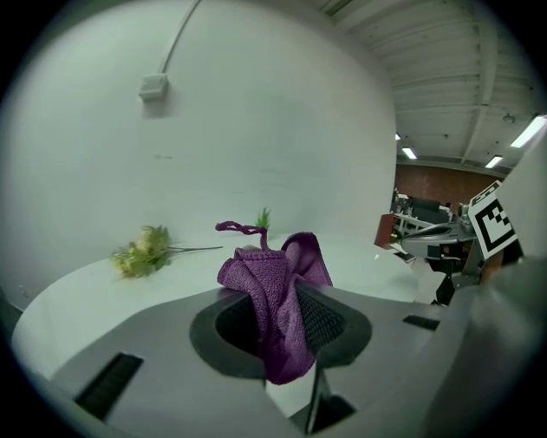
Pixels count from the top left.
Prompt: The cloth at (272, 296) — depth in inches? Answer in JSON.
Response: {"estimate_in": 3.4}

Prompt: What's the depth to the spot at (275, 183) in inches? Answer in JSON.
Response: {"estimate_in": 21.3}

Prompt: the depth at the spot at (183, 266) in inches? Answer in JSON.
Response: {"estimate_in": 12.4}

Prompt: I'm trying to tell which is farther from the camera, the spot at (185, 145) or the spot at (296, 166). Answer in JSON.
Response: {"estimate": "spot at (296, 166)"}

